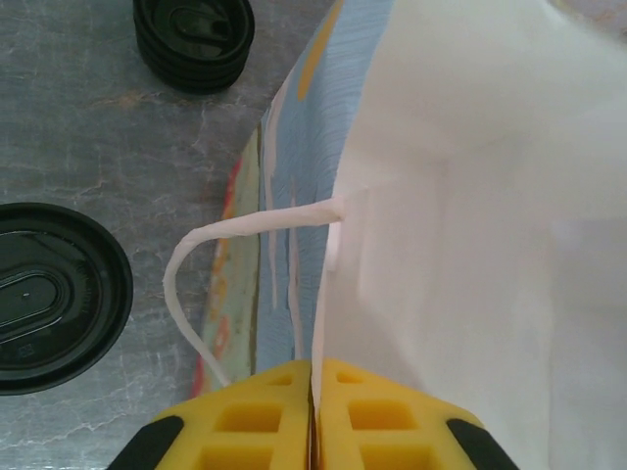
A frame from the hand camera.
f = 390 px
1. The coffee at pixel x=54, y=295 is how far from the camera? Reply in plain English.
Approximately 17.7 centimeters.
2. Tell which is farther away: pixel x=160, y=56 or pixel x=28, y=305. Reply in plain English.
Pixel x=160, y=56, I'd say.
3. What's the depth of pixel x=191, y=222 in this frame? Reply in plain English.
It's roughly 32.8 centimeters from the lens.
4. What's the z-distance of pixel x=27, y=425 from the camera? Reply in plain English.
Maybe 26.0 centimeters.
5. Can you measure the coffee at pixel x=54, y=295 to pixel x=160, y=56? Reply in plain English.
I get 19.6 centimeters.
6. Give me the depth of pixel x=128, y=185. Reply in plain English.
30.8 centimeters from the camera.
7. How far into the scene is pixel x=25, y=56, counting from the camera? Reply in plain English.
Estimated at 28.4 centimeters.
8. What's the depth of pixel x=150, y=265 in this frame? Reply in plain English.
Roughly 30.9 centimeters.
